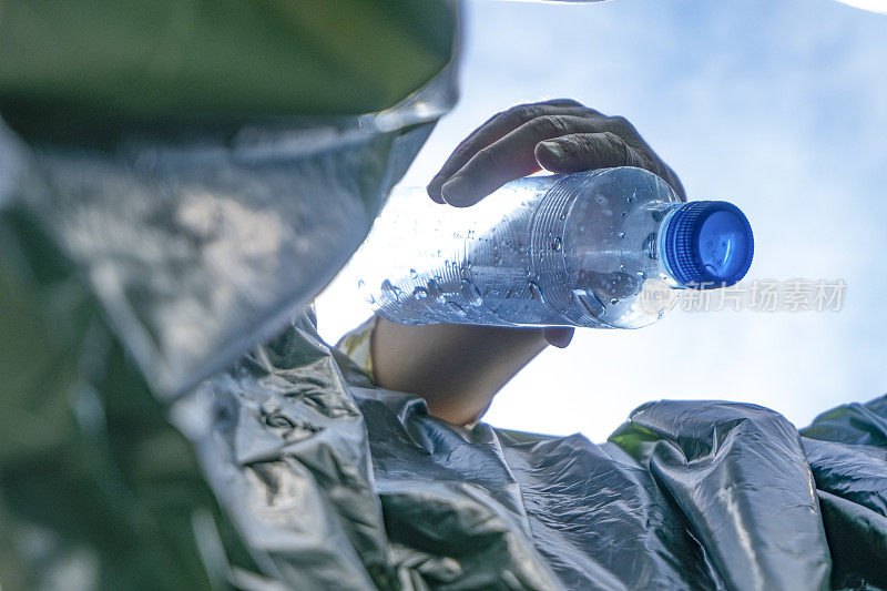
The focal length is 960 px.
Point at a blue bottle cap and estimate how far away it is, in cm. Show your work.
Position in the image: (709, 244)
Endpoints: (670, 269), (747, 220)
Size in pixels = √((747 − 670)² + (269 − 220)²) = 91 px
True size ≈ 3.1 cm
Distance from the camera = focal length × true size / size in pixels = 960 × 3.1 / 91 = 32.7 cm
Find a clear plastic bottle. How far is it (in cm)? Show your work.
Position in the image: (554, 254)
Endpoints: (365, 267), (751, 237)
Size in pixels = √((751 − 365)² + (267 − 237)²) = 387 px
True size ≈ 15.9 cm
Distance from the camera = focal length × true size / size in pixels = 960 × 15.9 / 387 = 39.4 cm
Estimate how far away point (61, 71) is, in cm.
20.4
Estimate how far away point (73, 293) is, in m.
0.201
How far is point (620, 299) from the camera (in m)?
0.382
